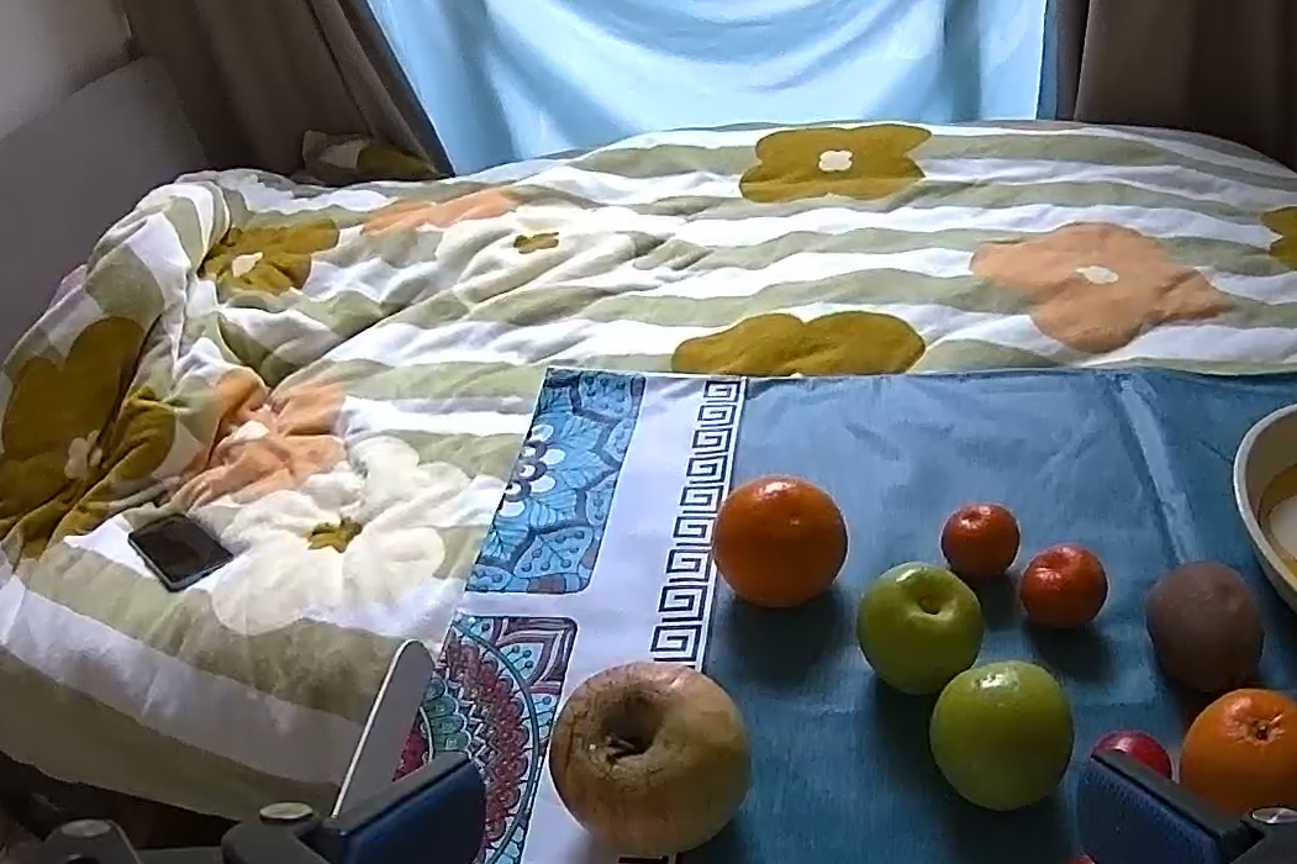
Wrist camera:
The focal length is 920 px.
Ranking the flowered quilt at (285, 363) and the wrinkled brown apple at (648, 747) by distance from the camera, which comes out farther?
the flowered quilt

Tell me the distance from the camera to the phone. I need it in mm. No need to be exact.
805 mm

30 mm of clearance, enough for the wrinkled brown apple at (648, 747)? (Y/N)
N

